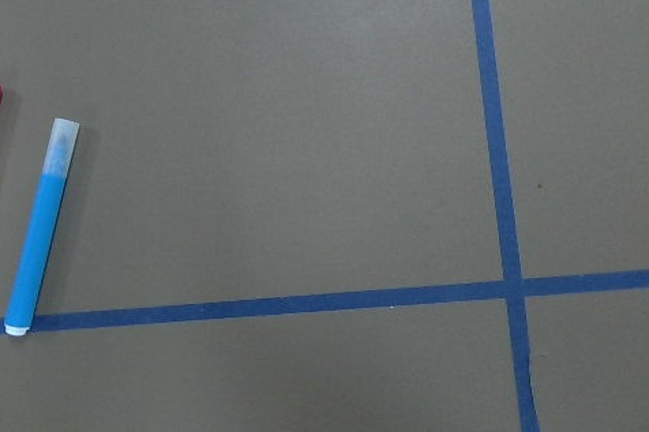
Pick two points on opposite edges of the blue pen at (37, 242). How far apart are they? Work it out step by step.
Actual size ≈ 13.3 cm
Edges: (14, 336), (68, 120)
Apparent size = sqrt((68 - 14)^2 + (336 - 120)^2) = 223 px
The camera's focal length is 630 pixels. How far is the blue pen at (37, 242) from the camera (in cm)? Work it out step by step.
Distance = focal length * actual size / apparent size = 630 * 13.3 / 223 = 37.6 cm
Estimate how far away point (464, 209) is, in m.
0.37
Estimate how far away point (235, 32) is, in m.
0.39
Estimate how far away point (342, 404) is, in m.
0.36
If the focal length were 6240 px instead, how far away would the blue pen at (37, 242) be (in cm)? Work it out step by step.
Distance = focal length * actual size / apparent size = 6240 * 13.3 / 223 = 372.2 cm
